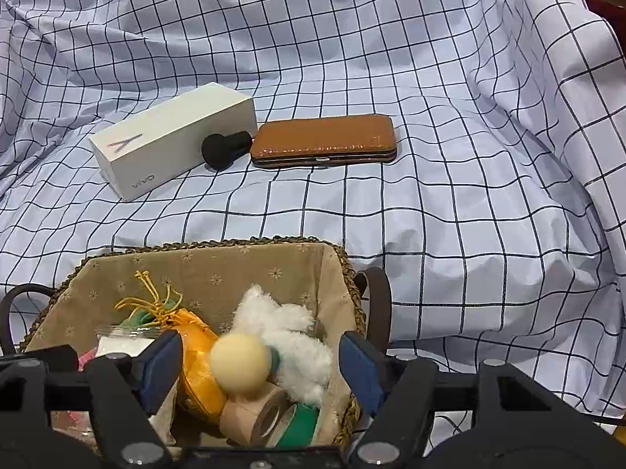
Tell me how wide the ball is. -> 1.5in
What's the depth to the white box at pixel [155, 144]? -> 15.9in
